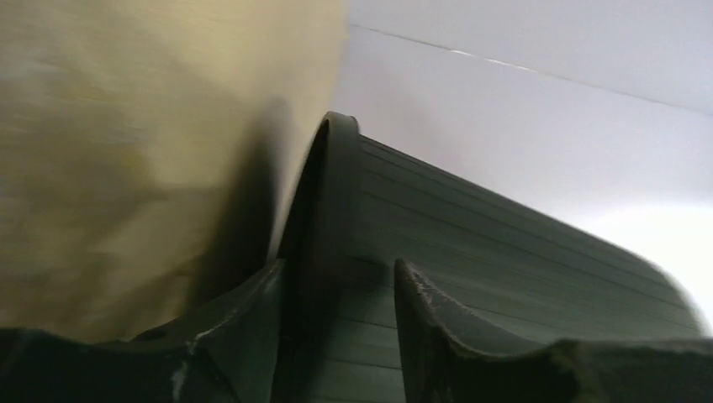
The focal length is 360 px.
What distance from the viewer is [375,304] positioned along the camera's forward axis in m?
0.140

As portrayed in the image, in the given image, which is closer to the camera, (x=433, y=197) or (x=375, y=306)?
(x=375, y=306)

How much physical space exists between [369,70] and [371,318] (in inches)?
22.63

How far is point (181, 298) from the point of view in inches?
5.66

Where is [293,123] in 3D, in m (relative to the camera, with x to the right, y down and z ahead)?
(-0.056, -0.066, 0.295)

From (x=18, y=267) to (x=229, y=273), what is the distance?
0.141 m

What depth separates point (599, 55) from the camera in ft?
1.799

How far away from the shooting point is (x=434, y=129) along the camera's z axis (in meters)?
0.653

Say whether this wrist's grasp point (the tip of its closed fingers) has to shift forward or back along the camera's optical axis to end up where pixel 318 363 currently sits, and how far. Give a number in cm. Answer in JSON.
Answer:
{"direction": "back", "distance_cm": 2.3}

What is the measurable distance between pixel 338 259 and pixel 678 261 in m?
0.838

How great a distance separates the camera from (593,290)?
0.184 m

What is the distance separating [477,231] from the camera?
0.169 m

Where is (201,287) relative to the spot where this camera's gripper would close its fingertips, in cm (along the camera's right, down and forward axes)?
(-6.6, 1.4, 1.6)

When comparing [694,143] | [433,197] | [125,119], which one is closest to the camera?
[125,119]

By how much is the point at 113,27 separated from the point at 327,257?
89 millimetres

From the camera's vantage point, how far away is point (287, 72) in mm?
241

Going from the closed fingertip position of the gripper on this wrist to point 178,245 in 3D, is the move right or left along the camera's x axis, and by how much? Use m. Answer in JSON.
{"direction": "left", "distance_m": 0.059}

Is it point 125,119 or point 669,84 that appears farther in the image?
point 669,84

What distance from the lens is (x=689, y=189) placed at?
678mm

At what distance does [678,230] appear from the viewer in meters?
0.686

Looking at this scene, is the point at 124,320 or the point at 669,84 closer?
the point at 124,320

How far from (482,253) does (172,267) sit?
12.8 centimetres

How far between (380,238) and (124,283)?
87 mm

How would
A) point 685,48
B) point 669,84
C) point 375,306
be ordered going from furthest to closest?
point 669,84, point 685,48, point 375,306

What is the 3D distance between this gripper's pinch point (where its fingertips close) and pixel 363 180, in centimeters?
3.5

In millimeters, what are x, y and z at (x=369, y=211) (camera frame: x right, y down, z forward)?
(3, 2, 146)

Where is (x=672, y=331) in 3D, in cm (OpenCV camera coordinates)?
(17.1, 6.9, 19.7)
